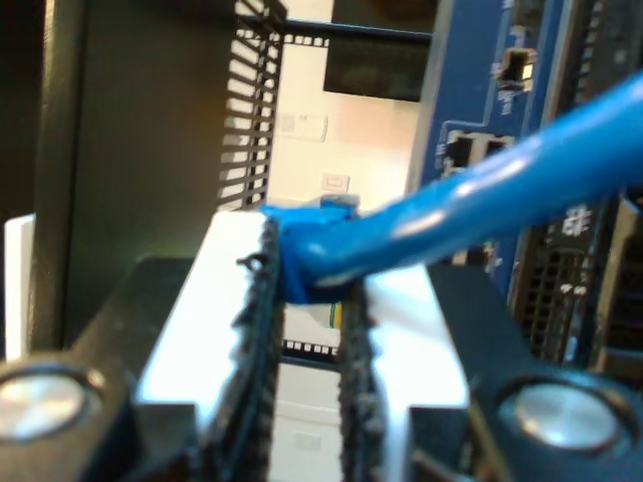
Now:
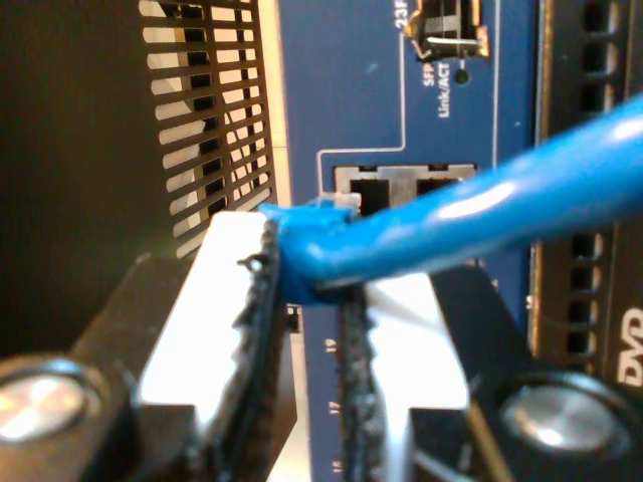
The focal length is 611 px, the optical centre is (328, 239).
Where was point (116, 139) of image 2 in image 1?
[206, 131]
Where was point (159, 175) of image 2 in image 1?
[218, 166]
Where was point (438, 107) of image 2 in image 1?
[503, 110]
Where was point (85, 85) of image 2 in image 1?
[201, 89]
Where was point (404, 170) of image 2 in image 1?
[483, 135]
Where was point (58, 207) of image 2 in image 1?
[175, 166]
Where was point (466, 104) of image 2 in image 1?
[515, 110]
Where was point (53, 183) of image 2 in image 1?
[176, 149]
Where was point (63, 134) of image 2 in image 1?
[186, 117]
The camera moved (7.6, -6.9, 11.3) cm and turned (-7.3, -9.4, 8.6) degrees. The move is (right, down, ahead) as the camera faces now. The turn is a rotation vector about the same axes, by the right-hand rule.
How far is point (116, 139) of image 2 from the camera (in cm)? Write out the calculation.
Same point in image 1: (206, 131)
Lens distortion: small
With the camera's turn undone = (206, 131) rotated by (7.3, 9.4, -8.6) degrees = (285, 64)
Disparity in x = 285 - 116 = 169 px
Pixels from centre = 285 - 328 = -43 px
Depth = (focal length * move right - pixels from centre * move ahead) / disparity = (611 * 7.6 - (-43) * 11.3) / 169 = (4643.6 - (-485.9)) / 169 = 5129.5 / 169 = 30.4 cm
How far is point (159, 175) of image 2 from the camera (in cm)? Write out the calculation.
Same point in image 1: (218, 166)
Lens distortion: small
With the camera's turn undone = (218, 166) rotated by (7.3, 9.4, -8.6) degrees = (302, 98)
Disparity in x = 302 - 159 = 143 px
Pixels from centre = 302 - 328 = -26 px
Depth = (focal length * move right - pixels from centre * move ahead) / disparity = (611 * 7.6 - (-26) * 11.3) / 143 = (4643.6 - (-293.8)) / 143 = 4937.4 / 143 = 34.5 cm
